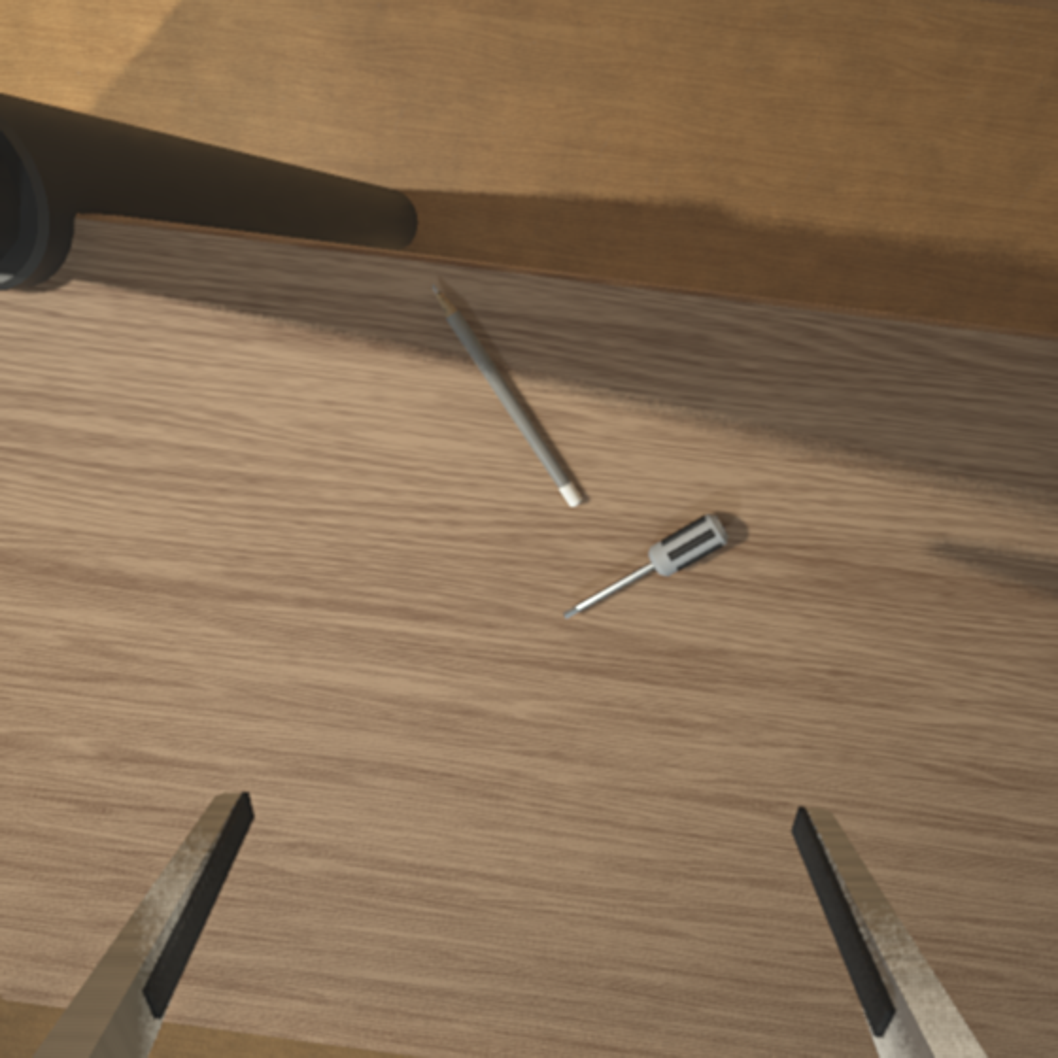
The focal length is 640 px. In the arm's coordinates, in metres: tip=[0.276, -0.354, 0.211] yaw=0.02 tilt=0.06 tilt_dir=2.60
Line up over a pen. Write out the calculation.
Pen: at (509, 399)
Spot straight below the gripper: (555, 439)
Error right in the image ≈ -0.026 m
Error up in the image ≈ 0.023 m
Image right, in the arm's axes = (cos(yaw), sin(yaw)) = (cos(0.02), sin(0.02)) = (1.000, 0.020)
Image up, in the arm's axes = (-sin(yaw), cos(yaw)) = (-0.020, 1.000)
Move = error right × image right + error up × image up = -0.026 × (1.000, 0.020) + 0.023 × (-0.020, 1.000) = (-0.026, 0.022) m
New position = tip + move = (0.276, -0.354) + (-0.026, 0.022) = (0.250, -0.332) m
Distance to move = √((-0.026)² + 0.022²) = 0.034 m
Already lined up (within 0.02 m)? 0.034 ≥ 0.02, so no
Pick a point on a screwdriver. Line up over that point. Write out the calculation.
Screwdriver: at (669, 556)
Spot straight below the gripper: (555, 439)
Error right in the image ≈ 0.065 m
Error up in the image ≈ -0.057 m
Image right, in the arm's axes = (cos(yaw), sin(yaw)) = (cos(0.02), sin(0.02)) = (1.000, 0.020)
Image up, in the arm's axes = (-sin(yaw), cos(yaw)) = (-0.020, 1.000)
Move = error right × image right + error up × image up = 0.065 × (1.000, 0.020) + (-0.057) × (-0.020, 1.000) = (0.066, -0.056) m
New position = tip + move = (0.276, -0.354) + (0.066, -0.056) = (0.342, -0.410) m
Distance to move = √(0.066² + (-0.056)²) = 0.087 m
Already lined up (within 0.02 m)? 0.087 ≥ 0.02, so no
